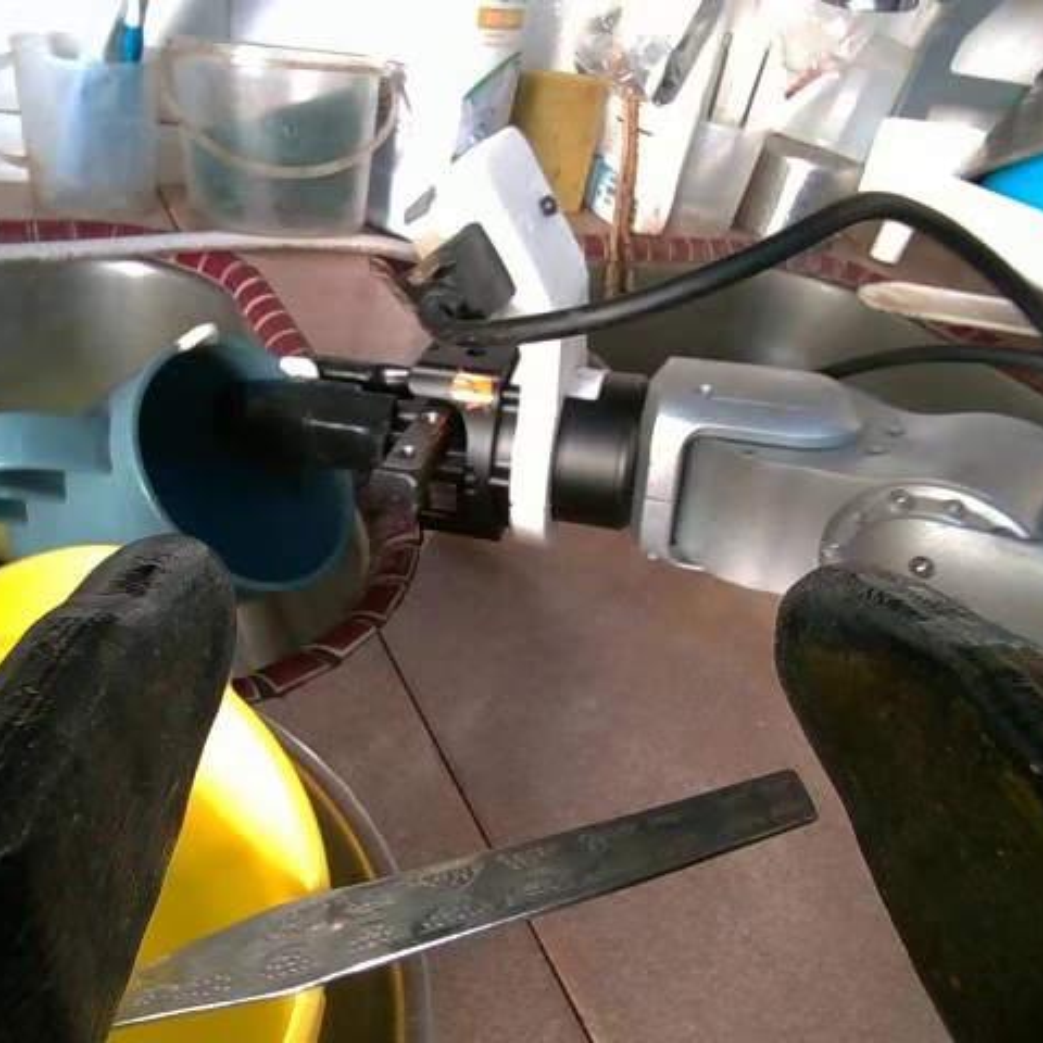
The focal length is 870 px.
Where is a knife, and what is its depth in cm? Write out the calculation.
Location: (305, 944)
Endpoints: (447, 860), (470, 933)
Span in the image = sqrt((470 - 447)**2 + (933 - 860)**2) = 77 px
Actual span ~ 1.1 cm
Distance from the camera = focal length * actual span / span in the image = 870 * 1.1 / 77 = 12.4 cm
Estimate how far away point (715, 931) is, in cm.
21.2
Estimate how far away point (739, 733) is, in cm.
26.4
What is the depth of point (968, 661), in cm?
7.3
